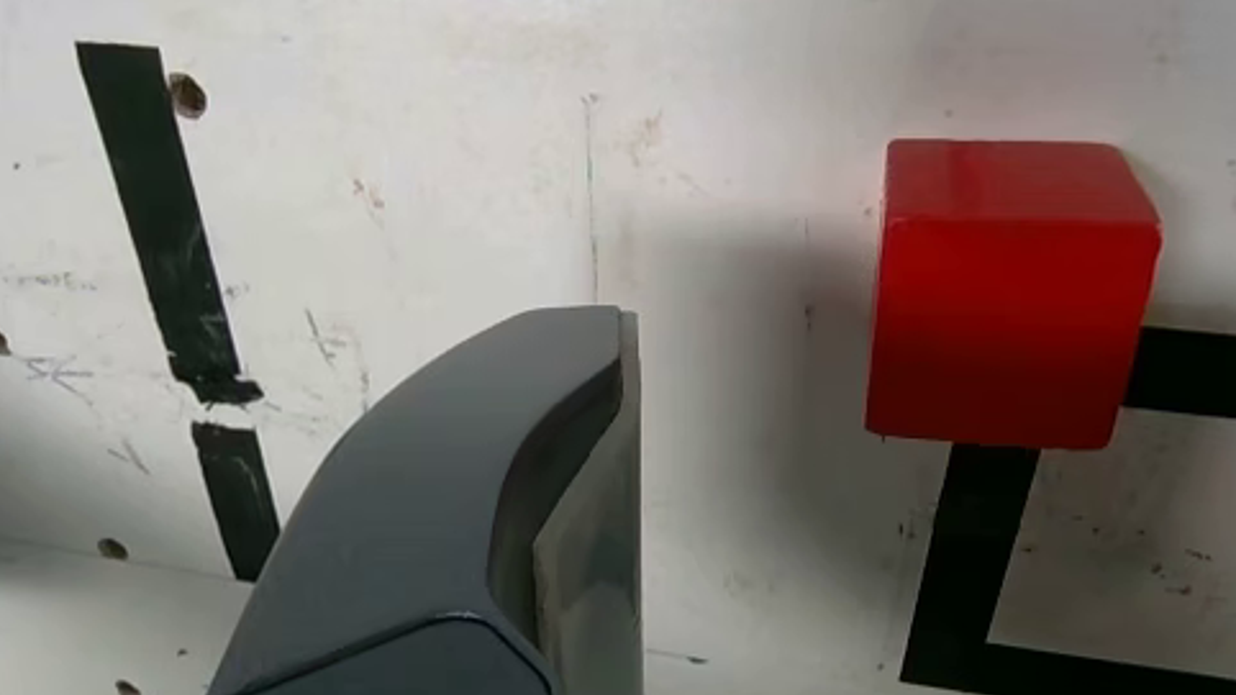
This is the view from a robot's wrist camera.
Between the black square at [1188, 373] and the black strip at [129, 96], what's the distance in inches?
Estimated: 8.7 inches.
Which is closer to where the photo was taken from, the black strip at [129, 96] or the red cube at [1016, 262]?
The red cube is nearer.
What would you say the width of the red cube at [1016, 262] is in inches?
It's about 1.5 inches across.
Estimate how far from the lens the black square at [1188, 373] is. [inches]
The depth is 7.5 inches.
